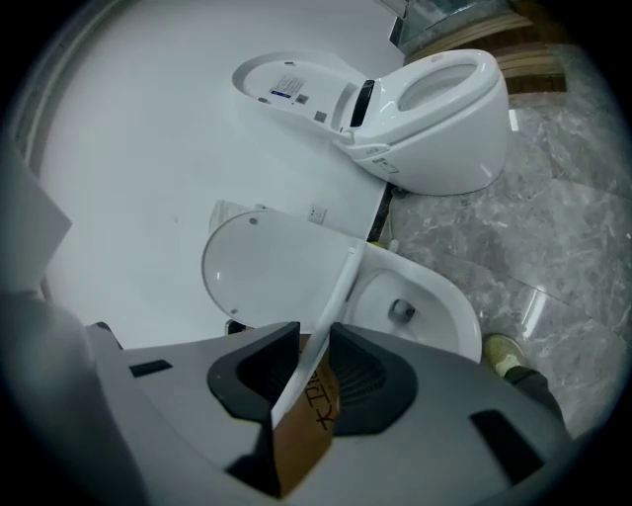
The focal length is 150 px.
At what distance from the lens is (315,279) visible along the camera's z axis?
1.360 ft

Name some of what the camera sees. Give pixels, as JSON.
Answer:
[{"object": "bowl", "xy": [420, 310]}, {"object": "seat", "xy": [318, 341]}]

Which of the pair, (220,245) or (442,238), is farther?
(442,238)

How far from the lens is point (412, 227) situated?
2.207 feet

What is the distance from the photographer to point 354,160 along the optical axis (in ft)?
2.018

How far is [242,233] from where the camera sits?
1.107ft

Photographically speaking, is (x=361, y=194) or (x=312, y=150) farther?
(x=361, y=194)

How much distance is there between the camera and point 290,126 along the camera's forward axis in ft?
1.773

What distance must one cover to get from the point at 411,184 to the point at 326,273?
54.5 cm

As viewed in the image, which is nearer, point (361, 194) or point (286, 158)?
point (286, 158)

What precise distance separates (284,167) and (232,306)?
56.5 centimetres

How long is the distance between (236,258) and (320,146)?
59.9 cm

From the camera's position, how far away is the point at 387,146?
0.393 meters

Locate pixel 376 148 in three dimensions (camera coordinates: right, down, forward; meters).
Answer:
(0.200, -0.334, 0.422)

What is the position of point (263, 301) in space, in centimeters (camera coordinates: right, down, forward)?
(-15.1, 14.9, 39.6)

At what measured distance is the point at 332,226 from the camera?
73.4cm

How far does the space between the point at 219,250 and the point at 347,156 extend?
2.255 feet

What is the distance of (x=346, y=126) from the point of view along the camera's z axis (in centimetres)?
44.2
